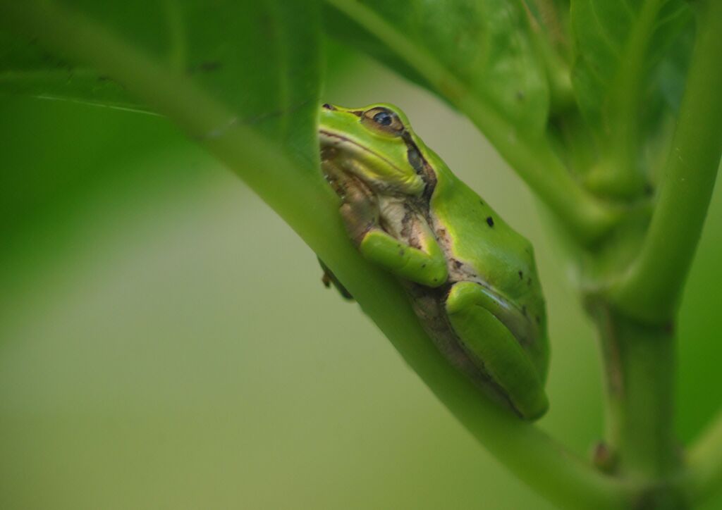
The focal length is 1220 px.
* **object length the green tree frog at <441, 251>:** 1.3 in
* **the green tree frog at <441, 251> z-depth:** 4.3 in
* **breadth of the green tree frog at <441, 251>:** 0.6 in
